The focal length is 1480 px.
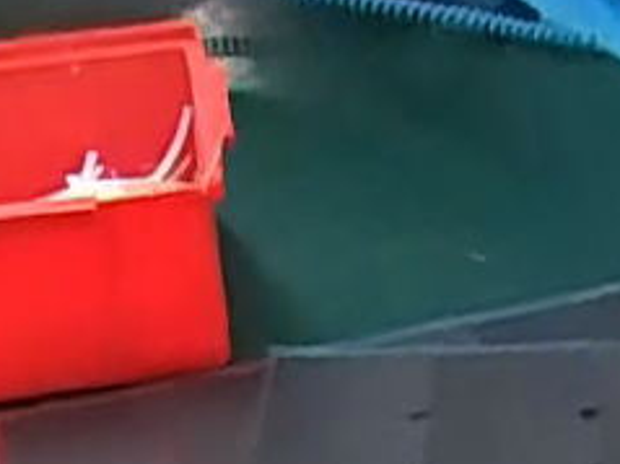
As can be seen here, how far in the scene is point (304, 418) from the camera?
392 mm

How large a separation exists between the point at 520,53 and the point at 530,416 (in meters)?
0.275

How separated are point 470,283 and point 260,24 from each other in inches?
5.54

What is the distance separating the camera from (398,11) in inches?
24.93

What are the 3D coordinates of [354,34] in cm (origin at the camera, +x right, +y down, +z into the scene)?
(1.9, -8.2, 62.1)

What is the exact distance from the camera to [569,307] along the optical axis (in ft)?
1.416

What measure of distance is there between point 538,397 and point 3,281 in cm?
14.9

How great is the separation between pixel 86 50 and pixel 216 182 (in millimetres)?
114

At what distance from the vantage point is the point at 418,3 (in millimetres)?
638

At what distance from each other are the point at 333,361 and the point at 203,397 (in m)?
0.038

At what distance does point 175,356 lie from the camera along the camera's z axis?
436mm

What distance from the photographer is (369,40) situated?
2.037 feet

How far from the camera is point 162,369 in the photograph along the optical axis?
0.438m

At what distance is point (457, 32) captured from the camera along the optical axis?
0.632m

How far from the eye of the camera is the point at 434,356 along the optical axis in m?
0.413

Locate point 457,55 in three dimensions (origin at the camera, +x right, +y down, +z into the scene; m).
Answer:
(0.062, -0.074, 0.623)

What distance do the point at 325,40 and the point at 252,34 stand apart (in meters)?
0.039

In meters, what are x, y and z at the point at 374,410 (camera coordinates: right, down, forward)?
(0.017, 0.048, 0.391)
